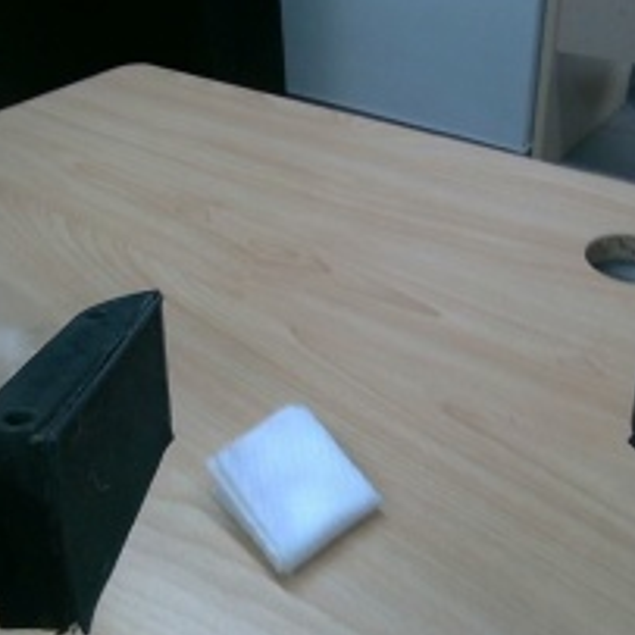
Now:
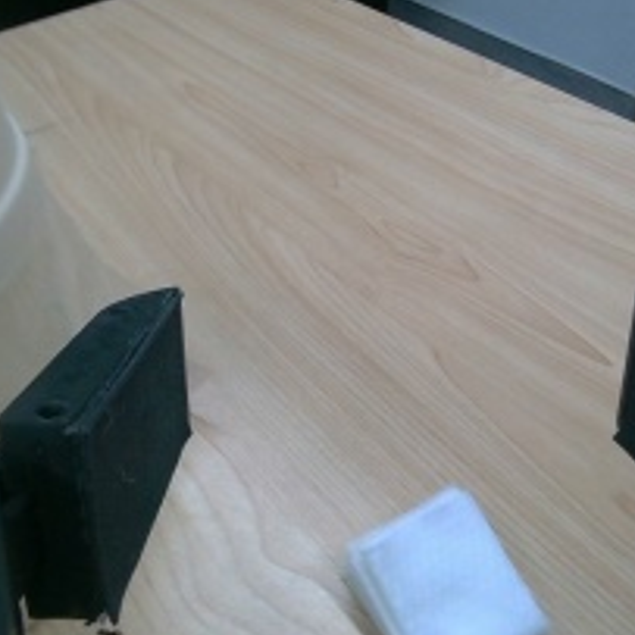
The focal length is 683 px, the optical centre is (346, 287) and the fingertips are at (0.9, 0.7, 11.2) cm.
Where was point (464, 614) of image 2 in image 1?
[305, 493]
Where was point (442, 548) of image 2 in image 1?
[284, 449]
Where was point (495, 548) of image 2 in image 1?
[330, 445]
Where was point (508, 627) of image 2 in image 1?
[343, 498]
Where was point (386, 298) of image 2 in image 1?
[250, 295]
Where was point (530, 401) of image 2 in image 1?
[370, 350]
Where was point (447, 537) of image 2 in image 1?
[288, 440]
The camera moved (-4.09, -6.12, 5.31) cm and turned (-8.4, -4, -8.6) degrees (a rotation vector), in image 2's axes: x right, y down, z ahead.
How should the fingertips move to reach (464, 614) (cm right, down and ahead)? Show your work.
In image 1: (305, 493)
Lens distortion: small
With the camera's turn undone = (305, 493) rotated by (8.4, 4, 8.6) degrees = (331, 383)
Shift in y = 383 - 614 = -231 px
Pixels from centre = 383 - 287 = 96 px
Depth = (focal length * move down - pixels from centre * move ahead) / shift = (683 * (-6.12) - 96 * 5.31) / (-231) = (-4179.96 - 509.76) / (-231) = -4689.72 / (-231) = 20.3 cm
Right of the camera = (x - centre x) * depth / focal length = (464 - 346) * 20.3 / 683 = 3.5 cm
Down from the camera = (y - centre y) * depth / focal length = (614 - 287) * 20.3 / 683 = 9.7 cm
From the fingertips = (right, down, depth) - fingertips = (3.5, 9.7, 20.3) - (0.9, 0.7, 11.2) = (2.6, 9.0, 9.1) cm
Between the fingers? no
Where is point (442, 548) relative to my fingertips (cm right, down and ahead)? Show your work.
In image 1: (284, 449)
Lens distortion: small
With the camera's turn undone = (284, 449) rotated by (8.4, 4, 8.6) degrees = (317, 339)
Shift in y = 339 - 548 = -209 px
Pixels from centre = 339 - 287 = 52 px
Depth = (focal length * move down - pixels from centre * move ahead) / shift = (683 * (-6.12) - 52 * 5.31) / (-209) = (-4179.96 - 276.12) / (-209) = -4456.08 / (-209) = 21.3 cm
Right of the camera = (x - centre x) * depth / focal length = (442 - 346) * 21.3 / 683 = 3.0 cm
Down from the camera = (y - centre y) * depth / focal length = (548 - 287) * 21.3 / 683 = 8.1 cm
From the fingertips = (right, down, depth) - fingertips = (3.0, 8.1, 21.3) - (0.9, 0.7, 11.2) = (2.1, 7.4, 10.1) cm
Between the fingers? no
